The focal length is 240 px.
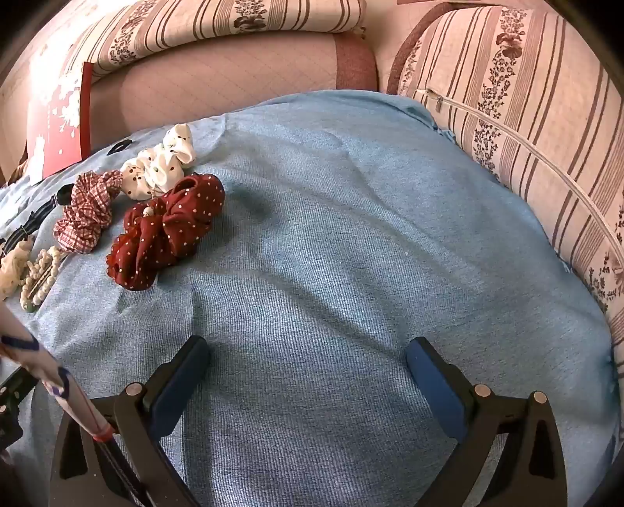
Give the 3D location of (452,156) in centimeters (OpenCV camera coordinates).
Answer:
(19.0, -15.0, 24.9)

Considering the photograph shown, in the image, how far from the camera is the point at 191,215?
0.385 ft

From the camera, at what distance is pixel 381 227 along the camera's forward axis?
154mm

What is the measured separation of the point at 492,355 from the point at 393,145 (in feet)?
0.794

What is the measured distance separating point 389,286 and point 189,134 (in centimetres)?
21.3

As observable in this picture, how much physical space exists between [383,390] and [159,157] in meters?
0.229

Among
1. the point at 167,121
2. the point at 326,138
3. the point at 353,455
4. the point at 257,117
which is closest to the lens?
the point at 353,455

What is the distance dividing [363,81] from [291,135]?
30.9cm

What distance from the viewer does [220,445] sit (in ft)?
0.245

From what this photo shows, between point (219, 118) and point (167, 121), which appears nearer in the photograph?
point (219, 118)

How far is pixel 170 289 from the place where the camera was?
0.122 metres

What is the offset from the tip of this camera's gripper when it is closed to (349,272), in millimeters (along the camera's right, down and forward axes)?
(22, -35, 1)

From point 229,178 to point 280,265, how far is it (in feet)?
0.320

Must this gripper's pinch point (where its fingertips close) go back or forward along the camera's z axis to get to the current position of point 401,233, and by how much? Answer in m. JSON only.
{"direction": "forward", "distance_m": 0.022}

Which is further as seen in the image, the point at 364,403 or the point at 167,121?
the point at 167,121

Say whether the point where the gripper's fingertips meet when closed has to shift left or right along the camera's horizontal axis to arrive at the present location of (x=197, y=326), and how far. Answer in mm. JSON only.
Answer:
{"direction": "left", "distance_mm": 56}

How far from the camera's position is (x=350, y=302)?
119mm

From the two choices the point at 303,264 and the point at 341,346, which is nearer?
the point at 341,346

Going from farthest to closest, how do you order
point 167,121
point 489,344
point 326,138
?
point 167,121, point 326,138, point 489,344

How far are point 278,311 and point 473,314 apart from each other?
0.110 m

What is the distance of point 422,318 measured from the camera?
11.3 cm

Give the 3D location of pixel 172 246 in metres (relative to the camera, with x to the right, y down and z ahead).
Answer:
(-0.075, -0.013, 0.118)

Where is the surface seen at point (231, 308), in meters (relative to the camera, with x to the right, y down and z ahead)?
(-0.039, 0.020, 0.116)

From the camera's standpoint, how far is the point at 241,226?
0.151 meters

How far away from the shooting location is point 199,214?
12.0 cm

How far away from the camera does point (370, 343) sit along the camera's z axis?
0.347ft

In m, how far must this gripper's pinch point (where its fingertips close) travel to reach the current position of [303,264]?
0.040
